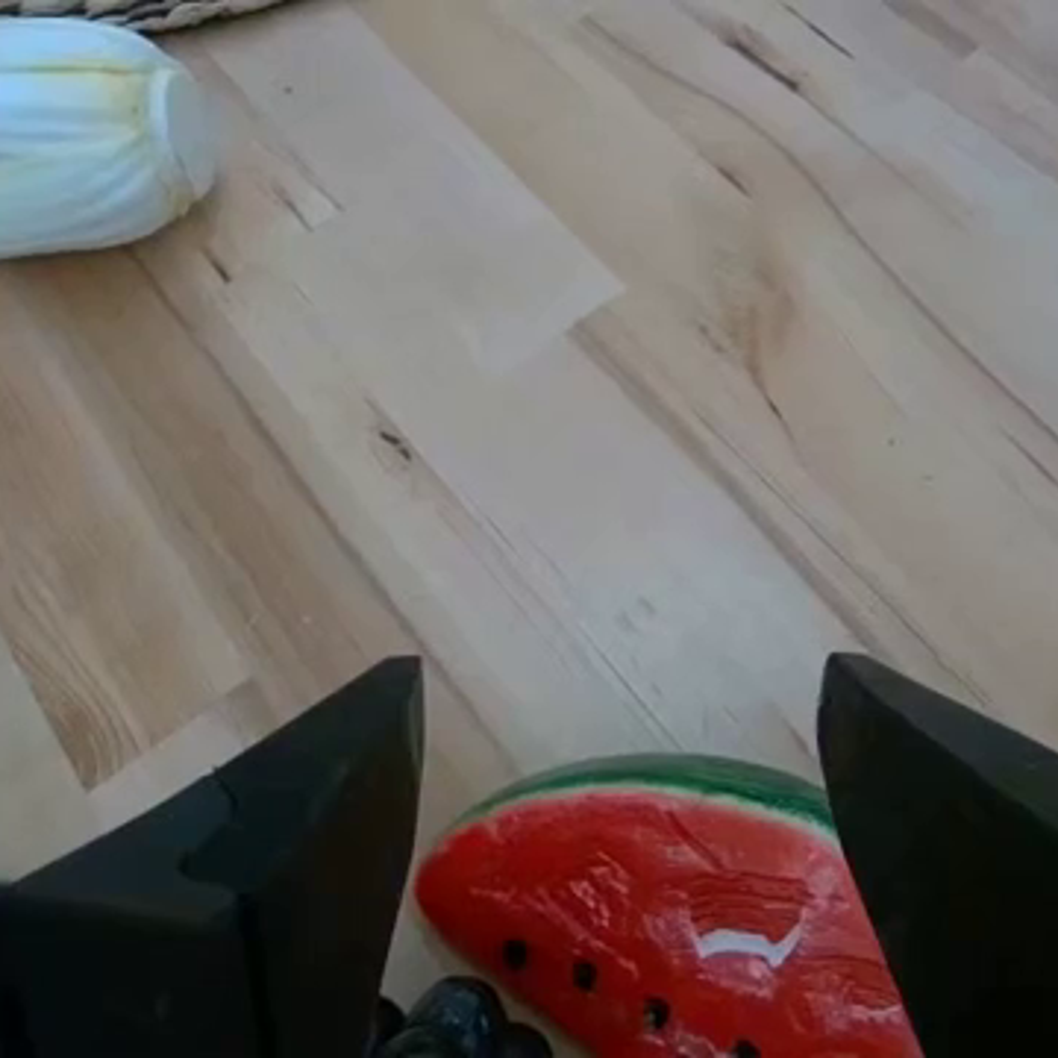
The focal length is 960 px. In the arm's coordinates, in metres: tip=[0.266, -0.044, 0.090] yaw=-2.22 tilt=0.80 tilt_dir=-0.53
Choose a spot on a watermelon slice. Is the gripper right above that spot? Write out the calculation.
Watermelon slice: pixel (671, 900)
Where the gripper would land: (645, 792)
Gap right in the image ~ 0.004 m
Gap up in the image ~ -0.017 m
Image right, in the arm's axes = (cos(yaw), sin(yaw)) = (cos(-2.22), sin(-2.22)) = (-0.605, -0.797)
Image up, in the arm's axes = (-sin(yaw), cos(yaw)) = (0.797, -0.605)
Move = gap right * image right + gap up * image up = 0.004 * (-0.605, -0.797) + (-0.017) * (0.797, -0.605) = (-0.016, 0.007) m
New position = tip + move = (0.266, -0.044) + (-0.016, 0.007) = (0.250, -0.037) m
Length of the move = sqrt((-0.016)**2 + 0.007**2) = 0.017 m
Lined up (within 0.02 m)? 0.017 < 0.02, so yes
